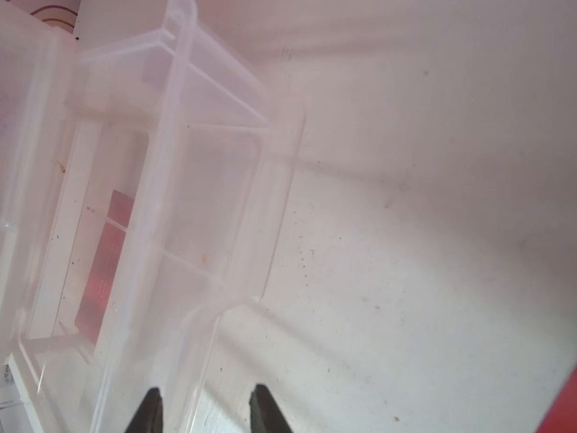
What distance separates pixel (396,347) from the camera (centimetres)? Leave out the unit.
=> 17.0
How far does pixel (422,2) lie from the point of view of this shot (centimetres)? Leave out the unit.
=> 19.0
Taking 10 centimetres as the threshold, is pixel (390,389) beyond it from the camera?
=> yes
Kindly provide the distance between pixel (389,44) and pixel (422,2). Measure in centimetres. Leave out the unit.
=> 2.2
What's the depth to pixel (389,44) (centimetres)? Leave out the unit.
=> 19.5
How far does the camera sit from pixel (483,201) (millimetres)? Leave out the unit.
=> 164
